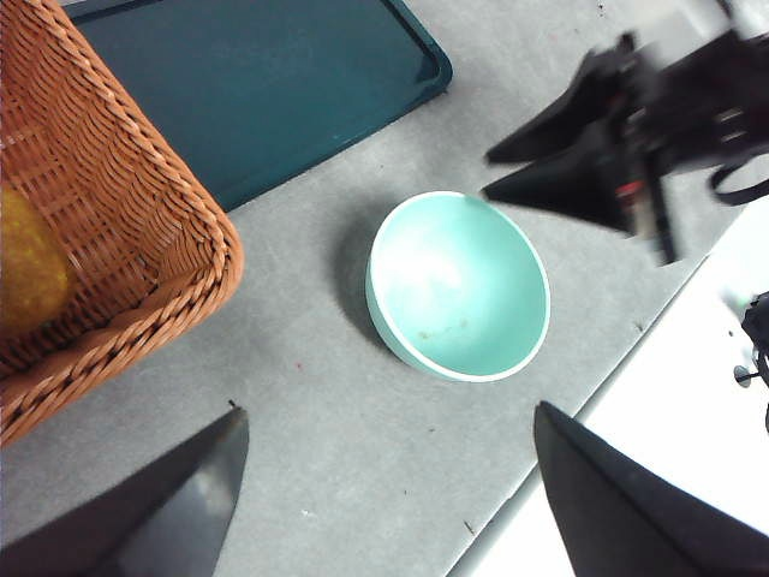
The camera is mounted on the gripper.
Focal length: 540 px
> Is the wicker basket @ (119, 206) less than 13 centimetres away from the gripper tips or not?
no
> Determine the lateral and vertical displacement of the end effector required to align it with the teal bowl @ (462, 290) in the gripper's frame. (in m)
Move the gripper 0.048 metres right and 0.066 metres down.
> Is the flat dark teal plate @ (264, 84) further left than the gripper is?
yes
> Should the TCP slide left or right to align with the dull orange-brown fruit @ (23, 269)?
Left, no doubt.
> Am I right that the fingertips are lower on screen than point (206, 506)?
No.
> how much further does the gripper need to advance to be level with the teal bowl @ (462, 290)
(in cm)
About 26.0 centimetres.
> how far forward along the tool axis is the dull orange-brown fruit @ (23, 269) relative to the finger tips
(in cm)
12.2 centimetres along the approach axis.
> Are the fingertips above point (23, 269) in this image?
No.
